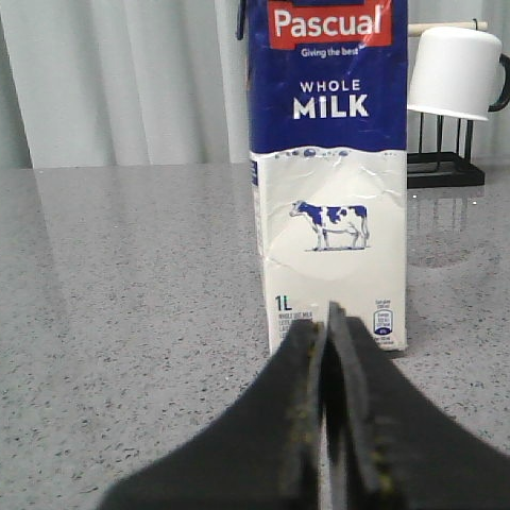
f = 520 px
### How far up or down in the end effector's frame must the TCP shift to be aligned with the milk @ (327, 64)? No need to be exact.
6 centimeters up.

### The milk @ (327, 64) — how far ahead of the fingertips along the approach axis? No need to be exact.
Approx. 15 centimeters.

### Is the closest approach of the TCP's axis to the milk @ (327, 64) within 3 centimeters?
No.

